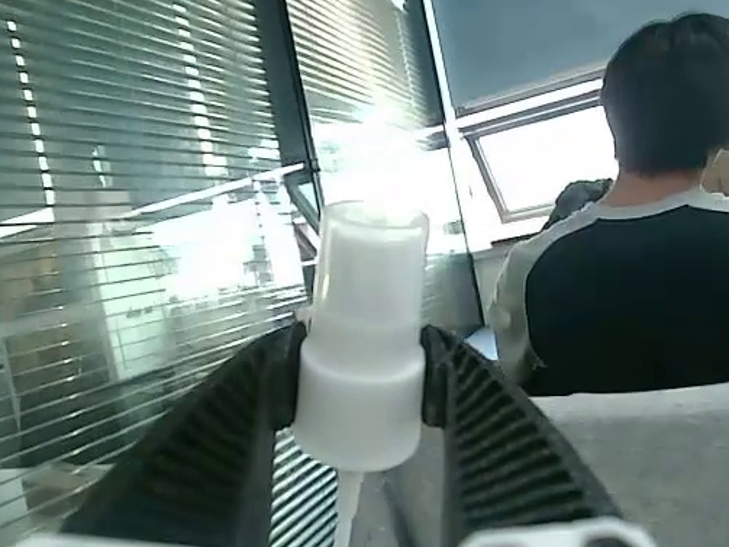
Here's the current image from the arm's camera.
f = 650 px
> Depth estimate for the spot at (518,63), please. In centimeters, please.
227.1
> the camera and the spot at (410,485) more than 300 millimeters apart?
yes
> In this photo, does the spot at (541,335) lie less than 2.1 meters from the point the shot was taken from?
yes
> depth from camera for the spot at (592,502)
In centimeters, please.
8.6
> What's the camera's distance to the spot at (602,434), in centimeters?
52.3
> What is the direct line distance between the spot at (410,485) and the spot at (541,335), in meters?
0.336
